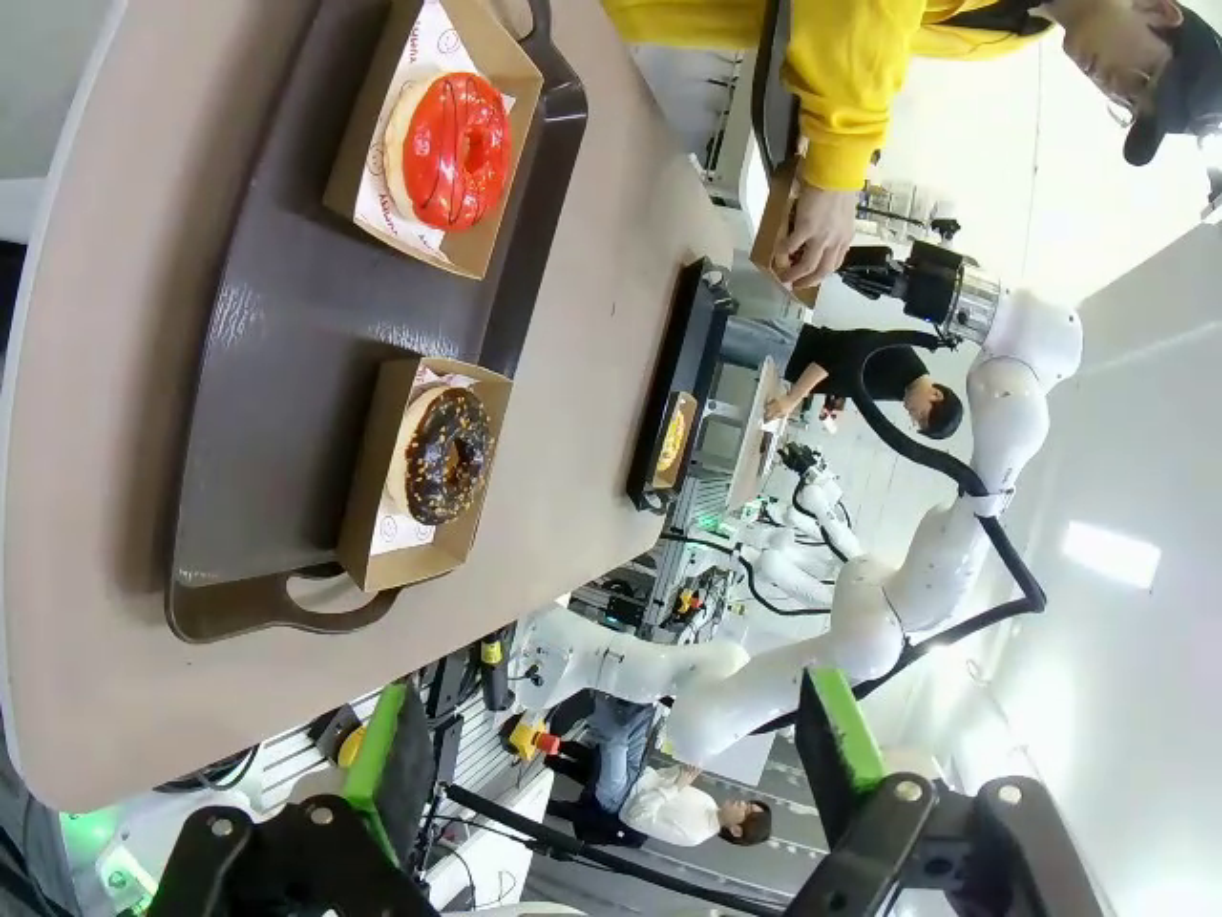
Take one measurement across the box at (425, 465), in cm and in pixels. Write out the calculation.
True size ≈ 15.1 cm
Edges: (396, 586), (451, 359)
Size in the image = √((451 − 396)² + (586 − 359)²) = 234 px
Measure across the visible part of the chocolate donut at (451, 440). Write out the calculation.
True size ≈ 9.1 cm
Edges: (417, 518), (477, 398)
Size in the image = √((477 − 417)² + (518 − 398)²) = 134 px
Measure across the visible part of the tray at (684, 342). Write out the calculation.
True size ≈ 40.3 cm
Edges: (649, 510), (711, 262)
Size in the image = √((711 − 649)² + (510 − 262)²) = 256 px
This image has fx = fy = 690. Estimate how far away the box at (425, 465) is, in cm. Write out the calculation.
Depth = focal length × true size / size in the image = 690 × 15.1 / 234 = 44.5 cm
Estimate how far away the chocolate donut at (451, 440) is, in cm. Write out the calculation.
Depth = focal length × true size / size in the image = 690 × 9.1 / 134 = 46.9 cm
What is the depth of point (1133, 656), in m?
2.270
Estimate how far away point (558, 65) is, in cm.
44.3
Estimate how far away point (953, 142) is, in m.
3.992
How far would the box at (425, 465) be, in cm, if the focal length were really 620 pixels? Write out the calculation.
Depth = focal length × true size / size in the image = 620 × 15.1 / 234 = 40.0 cm
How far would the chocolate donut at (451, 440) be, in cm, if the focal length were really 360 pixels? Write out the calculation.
Depth = focal length × true size / size in the image = 360 × 9.1 / 134 = 24.4 cm
